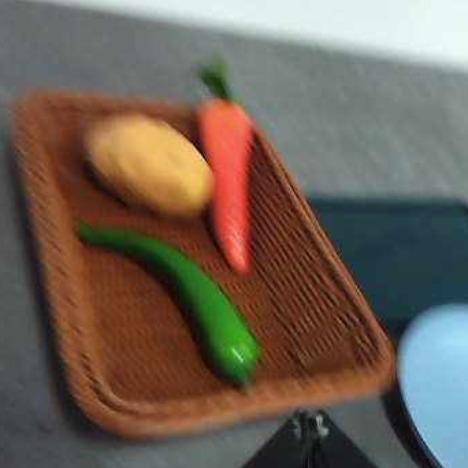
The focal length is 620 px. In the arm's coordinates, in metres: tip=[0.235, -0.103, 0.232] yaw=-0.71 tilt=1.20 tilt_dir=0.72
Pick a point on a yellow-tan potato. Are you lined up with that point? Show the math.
Yellow-tan potato: at (151, 163)
Spot straight below the gripper: below the image
Gap right in the image ≈ -0.067 m
Gap up in the image ≈ 0.309 m
Image right, in the arm's axes = (cos(yaw), sin(yaw)) = (cos(-0.71), sin(-0.71)) = (0.758, -0.652)
Image up, in the arm's axes = (-sin(yaw), cos(yaw)) = (0.652, 0.758)
Move = gap right · image right + gap up · image up = -0.067 · (0.758, -0.652) + 0.309 · (0.652, 0.758) = (0.151, 0.278) m
Goal = tip + move = (0.235, -0.103) + (0.151, 0.278) = (0.386, 0.175) m
Distance to move = √(0.151² + 0.278²) = 0.316 m
Lined up (within 0.02 m)? 0.316 ≥ 0.02, so no
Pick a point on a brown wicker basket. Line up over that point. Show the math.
Brown wicker basket: at (123, 374)
Spot straight below the gripper: below the image
Gap right in the image ≈ -0.046 m
Gap up in the image ≈ 0.166 m
Image right, in the arm's axes = (cos(yaw), sin(yaw)) = (cos(-0.71), sin(-0.71)) = (0.758, -0.652)
Image up, in the arm's axes = (-sin(yaw), cos(yaw)) = (0.652, 0.758)
Move = gap right · image right + gap up · image up = -0.046 · (0.758, -0.652) + 0.166 · (0.652, 0.758) = (0.073, 0.156) m
Goal = tip + move = (0.235, -0.103) + (0.073, 0.156) = (0.308, 0.053) m
Distance to move = √(0.073² + 0.156²) = 0.172 m
Lined up before moving (within 0.02 m)? 0.172 ≥ 0.02, so no
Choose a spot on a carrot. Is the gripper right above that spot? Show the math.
Carrot: at (227, 169)
Spot straight below the gripper: below the image
Gap right in the image ≈ -0.013 m
Gap up in the image ≈ 0.339 m
Image right, in the arm's axes = (cos(yaw), sin(yaw)) = (cos(-0.71), sin(-0.71)) = (0.758, -0.652)
Image up, in the arm's axes = (-sin(yaw), cos(yaw)) = (0.652, 0.758)
Move = gap right · image right + gap up · image up = -0.013 · (0.758, -0.652) + 0.339 · (0.652, 0.758) = (0.211, 0.265) m
Goal = tip + move = (0.235, -0.103) + (0.211, 0.265) = (0.446, 0.162) m
Distance to move = √(0.211² + 0.265²) = 0.339 m
Lined up (within 0.02 m)? 0.339 ≥ 0.02, so no
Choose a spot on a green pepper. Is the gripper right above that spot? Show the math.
Green pepper: at (184, 292)
Spot straight below the gripper: below the image
Gap right in the image ≈ -0.023 m
Gap up in the image ≈ 0.227 m
Image right, in the arm's axes = (cos(yaw), sin(yaw)) = (cos(-0.71), sin(-0.71)) = (0.758, -0.652)
Image up, in the arm's axes = (-sin(yaw), cos(yaw)) = (0.652, 0.758)
Move = gap right · image right + gap up · image up = -0.023 · (0.758, -0.652) + 0.227 · (0.652, 0.758) = (0.131, 0.187) m
Goal = tip + move = (0.235, -0.103) + (0.131, 0.187) = (0.366, 0.084) m
Distance to move = √(0.131² + 0.187²) = 0.228 m
Lined up (within 0.02 m)? 0.228 ≥ 0.02, so no
